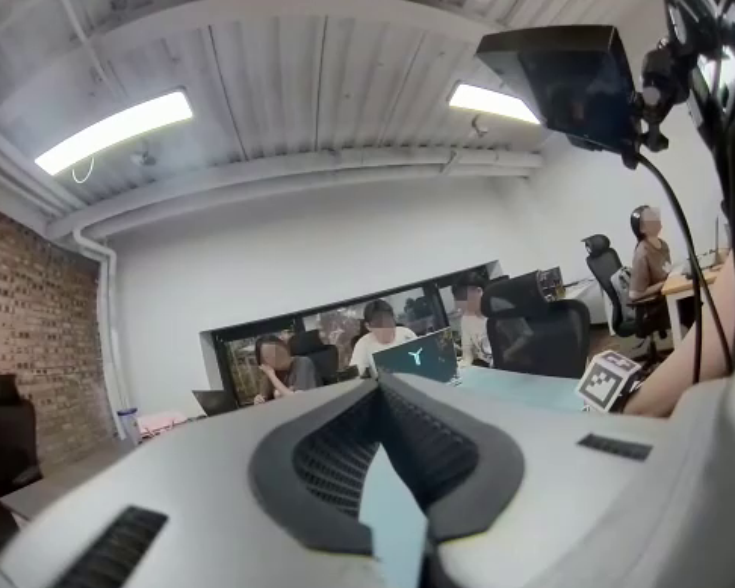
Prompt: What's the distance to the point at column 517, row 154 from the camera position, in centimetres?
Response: 210.7 centimetres

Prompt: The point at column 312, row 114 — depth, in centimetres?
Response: 157.1 centimetres

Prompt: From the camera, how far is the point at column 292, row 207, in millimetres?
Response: 2211 millimetres

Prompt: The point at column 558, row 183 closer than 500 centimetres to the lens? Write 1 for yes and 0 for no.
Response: 1

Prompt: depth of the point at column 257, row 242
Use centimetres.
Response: 209.3 centimetres

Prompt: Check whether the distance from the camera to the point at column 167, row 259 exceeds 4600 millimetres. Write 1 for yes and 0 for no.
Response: 0

